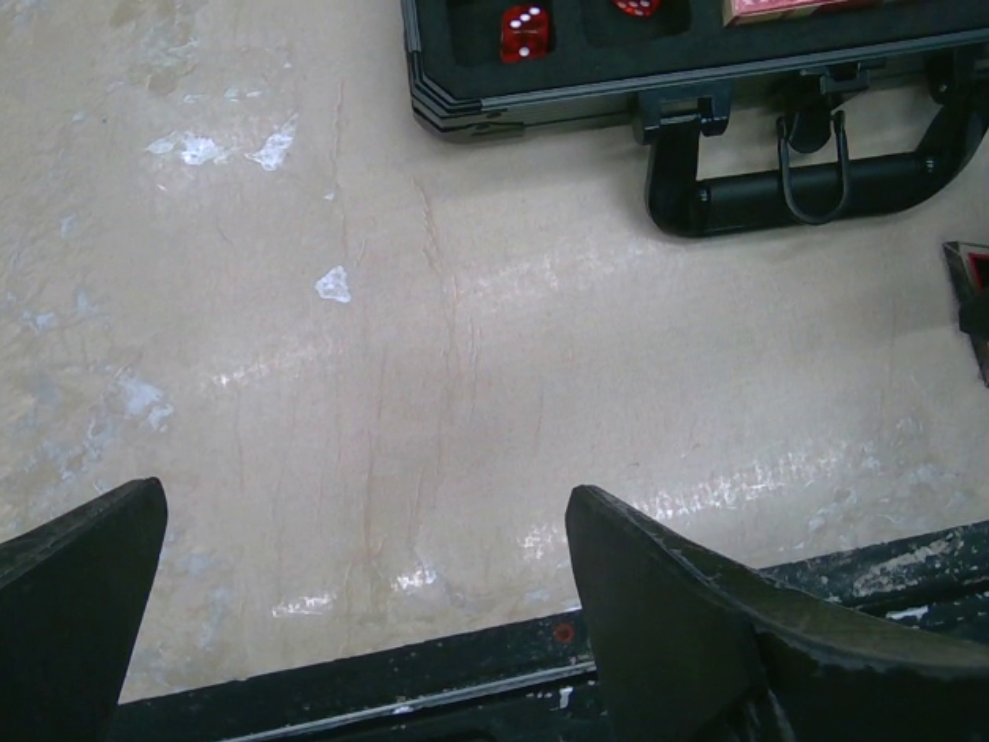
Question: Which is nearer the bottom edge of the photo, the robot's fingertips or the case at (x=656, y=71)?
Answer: The robot's fingertips.

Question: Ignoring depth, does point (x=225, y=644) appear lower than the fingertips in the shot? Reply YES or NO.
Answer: YES.

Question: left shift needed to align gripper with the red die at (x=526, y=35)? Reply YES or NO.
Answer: NO.

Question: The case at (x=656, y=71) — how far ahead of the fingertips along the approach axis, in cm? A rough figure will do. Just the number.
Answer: 18

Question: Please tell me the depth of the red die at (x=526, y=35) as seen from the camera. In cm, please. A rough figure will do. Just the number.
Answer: 27

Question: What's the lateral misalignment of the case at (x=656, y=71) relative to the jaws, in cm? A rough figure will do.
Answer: right 11

